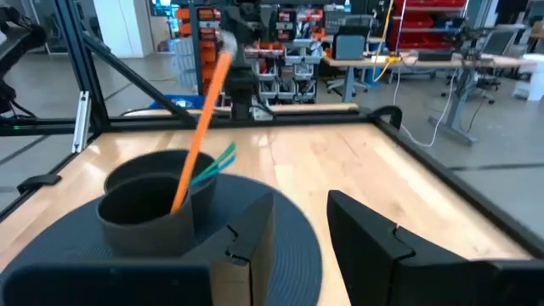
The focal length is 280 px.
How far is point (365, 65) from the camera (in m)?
2.212
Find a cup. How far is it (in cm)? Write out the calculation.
Pixel: (146, 233)
Opposite edges: (98, 215), (192, 215)
Size in the image = 192 − 98 = 94 px
Physical size ≈ 7.5 cm
Depth = focal length × physical size ÷ size in the image = 280 × 7.5 ÷ 94 = 22.3 cm
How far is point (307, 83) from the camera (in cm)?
232.9
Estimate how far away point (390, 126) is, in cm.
71.5
